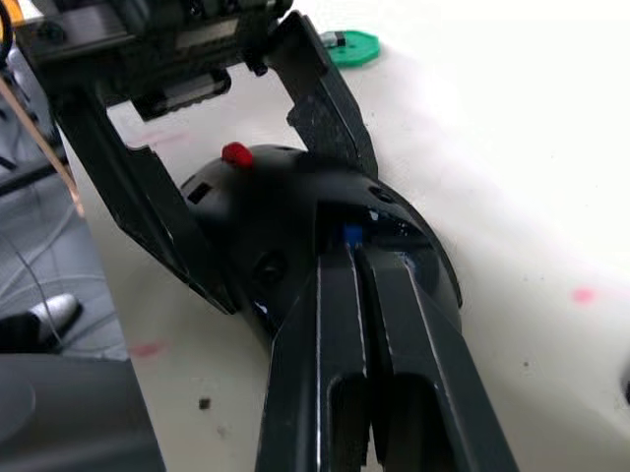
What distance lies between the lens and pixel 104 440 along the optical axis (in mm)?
245

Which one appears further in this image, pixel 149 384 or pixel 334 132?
pixel 334 132

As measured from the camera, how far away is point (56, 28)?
9.0 cm

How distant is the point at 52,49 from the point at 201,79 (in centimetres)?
5.5

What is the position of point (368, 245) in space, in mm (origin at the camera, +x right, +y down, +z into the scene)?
(14, 3, 99)

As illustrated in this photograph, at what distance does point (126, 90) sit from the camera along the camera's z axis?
11.8 centimetres

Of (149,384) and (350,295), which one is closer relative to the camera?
(350,295)

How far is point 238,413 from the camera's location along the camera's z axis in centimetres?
9.2

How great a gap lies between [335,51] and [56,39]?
5.80 inches

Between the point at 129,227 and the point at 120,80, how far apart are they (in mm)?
46

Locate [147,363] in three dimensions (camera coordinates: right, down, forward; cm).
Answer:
(-4.6, 3.5, 10.4)

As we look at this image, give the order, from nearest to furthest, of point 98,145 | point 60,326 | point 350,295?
point 350,295 < point 98,145 < point 60,326

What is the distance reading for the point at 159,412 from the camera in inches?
3.71

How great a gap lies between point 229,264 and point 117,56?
0.065 m

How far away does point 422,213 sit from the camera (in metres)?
0.128

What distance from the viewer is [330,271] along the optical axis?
7.6cm

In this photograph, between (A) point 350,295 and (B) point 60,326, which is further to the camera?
(B) point 60,326

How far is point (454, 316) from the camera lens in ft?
0.324

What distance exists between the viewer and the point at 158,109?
134 mm

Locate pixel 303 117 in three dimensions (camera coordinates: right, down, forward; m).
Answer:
(-0.004, -0.045, 0.146)

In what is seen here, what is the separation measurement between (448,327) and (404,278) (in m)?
0.015

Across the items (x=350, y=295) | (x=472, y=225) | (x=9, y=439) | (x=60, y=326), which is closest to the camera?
(x=350, y=295)

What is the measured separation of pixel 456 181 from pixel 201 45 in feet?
0.317
